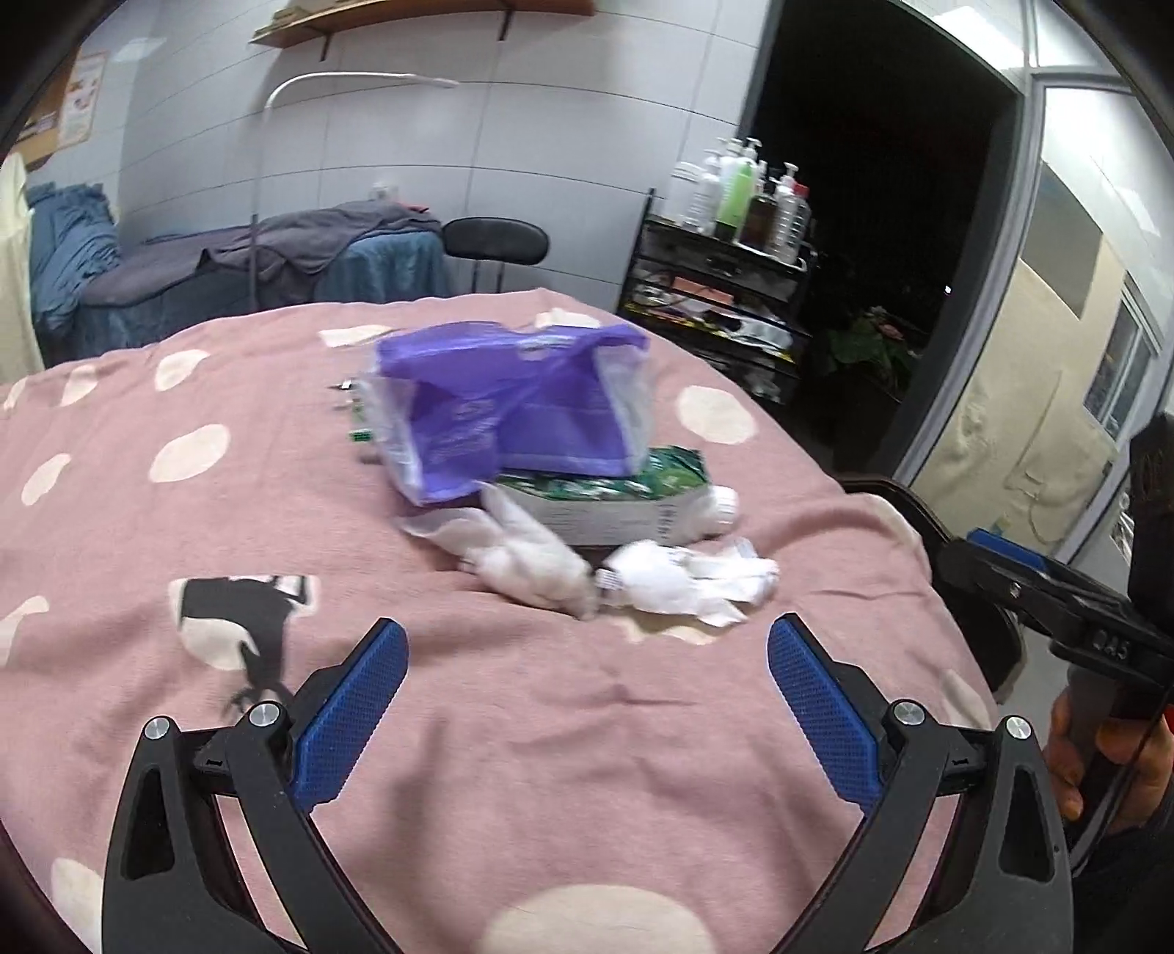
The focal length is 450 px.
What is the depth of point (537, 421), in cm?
21.9
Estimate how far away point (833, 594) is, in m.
0.20
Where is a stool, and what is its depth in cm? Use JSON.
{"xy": [495, 239], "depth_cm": 110.8}
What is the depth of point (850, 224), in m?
1.92
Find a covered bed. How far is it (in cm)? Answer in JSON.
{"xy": [243, 265], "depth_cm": 59.4}
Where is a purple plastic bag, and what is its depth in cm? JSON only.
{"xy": [507, 396], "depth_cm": 20.9}
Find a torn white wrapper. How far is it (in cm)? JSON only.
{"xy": [704, 579], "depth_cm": 20.5}
